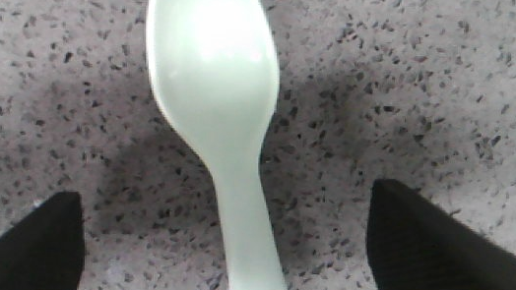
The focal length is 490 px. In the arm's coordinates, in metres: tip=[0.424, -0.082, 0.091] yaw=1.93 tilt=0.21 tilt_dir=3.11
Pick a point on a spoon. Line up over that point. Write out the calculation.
Spoon: pixel (215, 76)
Going straight down, the gripper lands at: (217, 195)
Gap right in the picture ≈ -0.002 m
Gap up in the picture ≈ 0.033 m
Picture right, in the arm's axes = (cos(yaw), sin(yaw)) = (cos(1.93), sin(1.93)) = (-0.352, 0.936)
Picture up, in the arm's axes = (-sin(yaw), cos(yaw)) = (-0.936, -0.352)
Move = gap right * picture right + gap up * picture up = -0.002 * (-0.352, 0.936) + 0.033 * (-0.936, -0.352) = (-0.030, -0.013) m
New position = tip + move = (0.424, -0.082) + (-0.030, -0.013) = (0.394, -0.095) m
Length of the move = sqrt((-0.030)^2 + (-0.013)^2) = 0.033 m
Lined up already (within 0.02 m)? 0.033 >= 0.02, so no
